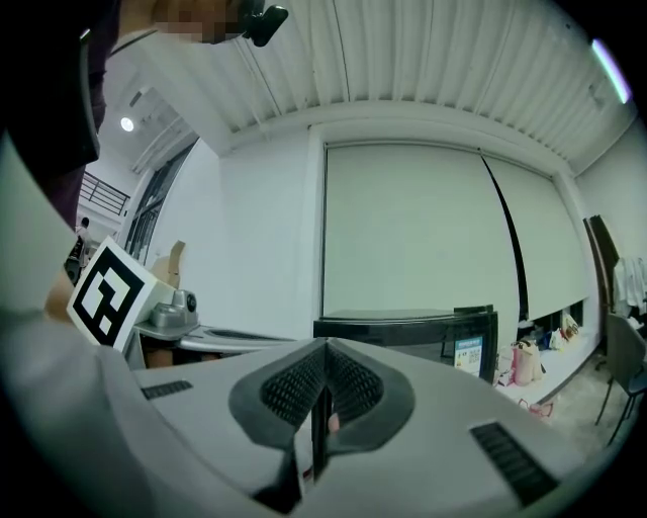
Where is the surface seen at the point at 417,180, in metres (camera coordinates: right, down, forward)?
(0.775, -0.684, 1.102)

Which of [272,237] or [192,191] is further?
[192,191]

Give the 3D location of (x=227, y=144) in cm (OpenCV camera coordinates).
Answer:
(-114.0, -135.4, 133.4)

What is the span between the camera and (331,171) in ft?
4.038

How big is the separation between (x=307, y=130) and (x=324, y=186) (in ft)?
2.251

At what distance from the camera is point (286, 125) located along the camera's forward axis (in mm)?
1193

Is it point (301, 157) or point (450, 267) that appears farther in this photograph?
point (301, 157)

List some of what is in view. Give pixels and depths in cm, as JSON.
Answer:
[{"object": "fridge", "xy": [414, 332], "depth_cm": 27.7}]

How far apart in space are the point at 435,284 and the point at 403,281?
23.7cm

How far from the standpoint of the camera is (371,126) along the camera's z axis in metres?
1.137

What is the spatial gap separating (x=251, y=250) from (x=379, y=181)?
3.712 ft

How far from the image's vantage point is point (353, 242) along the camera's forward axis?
104.7 centimetres

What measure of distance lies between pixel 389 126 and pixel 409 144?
0.273 metres

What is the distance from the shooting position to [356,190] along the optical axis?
114.7 cm

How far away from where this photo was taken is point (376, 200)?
43.41 inches

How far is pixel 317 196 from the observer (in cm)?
101.3

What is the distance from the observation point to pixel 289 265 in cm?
89.0

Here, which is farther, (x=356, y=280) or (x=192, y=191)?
(x=192, y=191)
